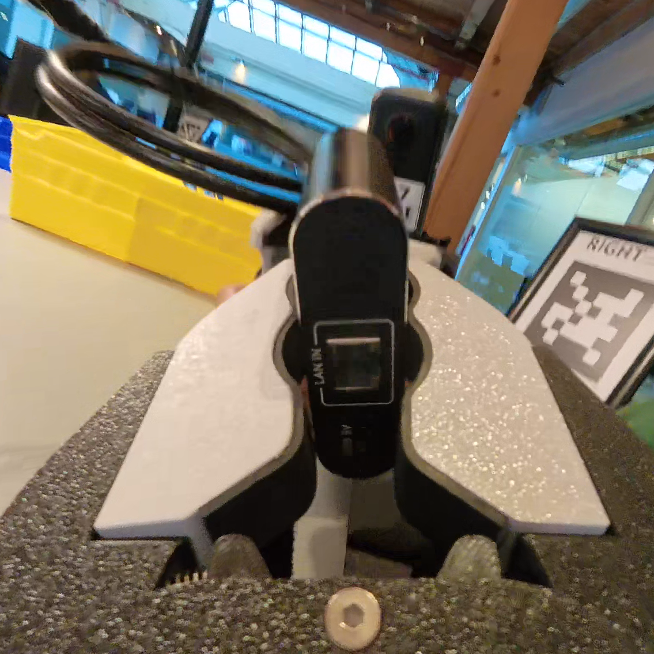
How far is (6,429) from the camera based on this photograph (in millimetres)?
234

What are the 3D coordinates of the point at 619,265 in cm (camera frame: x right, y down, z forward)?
(40.9, -8.7, 61.5)

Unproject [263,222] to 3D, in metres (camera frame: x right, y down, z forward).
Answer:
(-0.022, -0.038, 0.167)

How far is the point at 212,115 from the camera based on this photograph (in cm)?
15.1

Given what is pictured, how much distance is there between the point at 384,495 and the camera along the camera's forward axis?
1.245ft

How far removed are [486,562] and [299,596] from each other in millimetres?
23

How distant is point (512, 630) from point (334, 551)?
20.1 centimetres

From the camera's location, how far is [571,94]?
4.56 metres

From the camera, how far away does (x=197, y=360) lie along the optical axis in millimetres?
92

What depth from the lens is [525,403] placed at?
0.08 m

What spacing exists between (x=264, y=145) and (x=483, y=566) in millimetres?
136

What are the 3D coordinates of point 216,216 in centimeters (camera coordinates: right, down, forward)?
(-11.1, -11.6, 47.9)

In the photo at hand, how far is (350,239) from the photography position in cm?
8.8

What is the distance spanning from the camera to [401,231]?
8.7cm

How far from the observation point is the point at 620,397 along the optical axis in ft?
1.79
